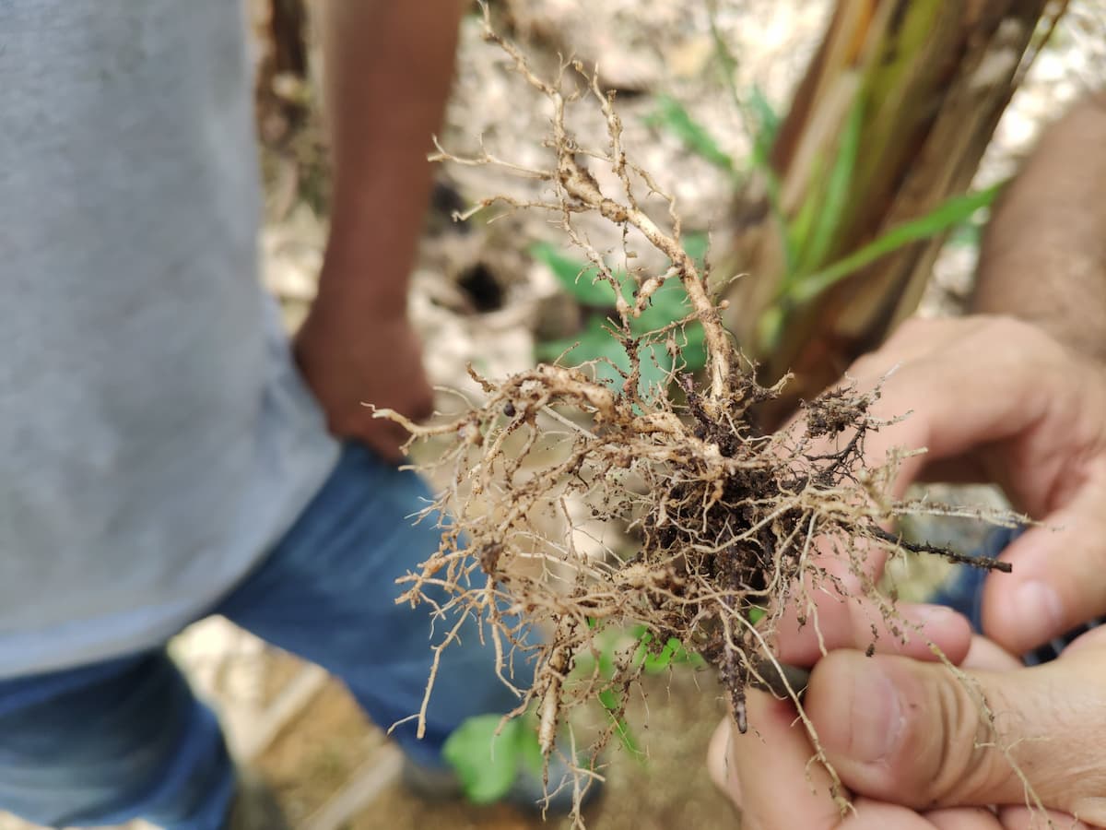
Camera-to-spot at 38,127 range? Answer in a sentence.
The spot at 38,127 appears at a camera distance of 455 millimeters.

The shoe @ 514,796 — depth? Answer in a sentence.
The distance between the camera and the shoe @ 514,796 comes out to 873 millimeters.

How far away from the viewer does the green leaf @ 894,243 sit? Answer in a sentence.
The image puts the green leaf @ 894,243 at a depth of 614 millimeters.

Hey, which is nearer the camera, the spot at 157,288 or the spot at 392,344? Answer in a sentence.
Of the spot at 157,288 and the spot at 392,344, the one in front from the camera's view is the spot at 157,288.

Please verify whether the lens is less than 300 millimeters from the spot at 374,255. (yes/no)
No

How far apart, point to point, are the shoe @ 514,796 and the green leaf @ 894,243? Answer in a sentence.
The shoe @ 514,796 and the green leaf @ 894,243 are 594 millimeters apart.

